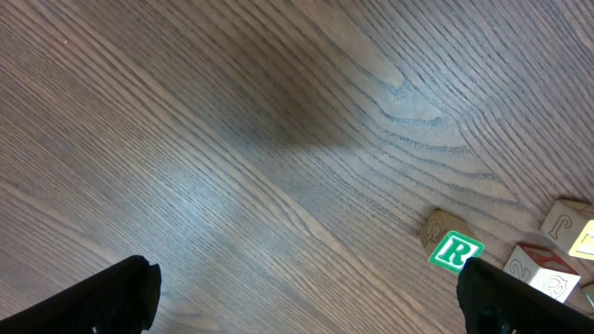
Where does the cube at [535, 264] sit laterally compared with the fingertips (cm)? Roughly is fine.
Answer:
right 18
Would a 14 centimeters advance of the TCP along its approach vector fall short of the cube at [535, 264]?
Answer:
Nope.
